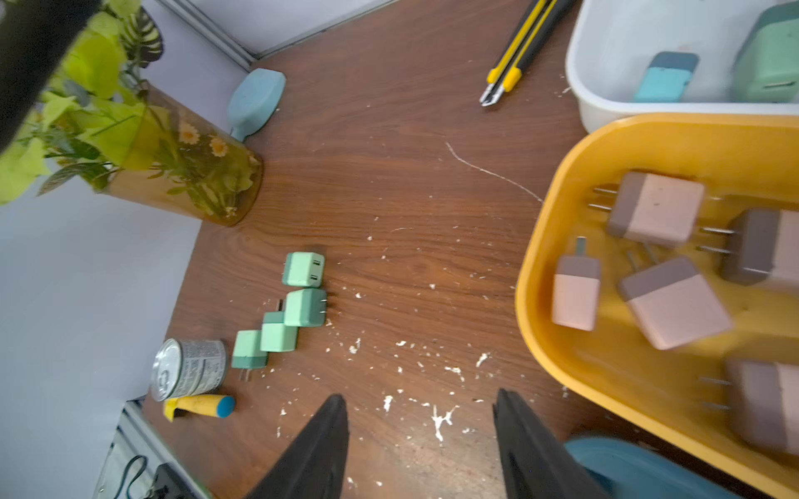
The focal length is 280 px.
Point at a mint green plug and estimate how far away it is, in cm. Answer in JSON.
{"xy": [279, 335], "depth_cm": 35.9}
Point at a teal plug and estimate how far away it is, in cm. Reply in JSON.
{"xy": [303, 269], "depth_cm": 36.9}
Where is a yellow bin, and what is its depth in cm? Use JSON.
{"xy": [733, 153], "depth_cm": 16.6}
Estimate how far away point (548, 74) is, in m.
0.296
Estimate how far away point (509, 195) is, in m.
0.281
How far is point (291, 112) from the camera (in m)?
0.552
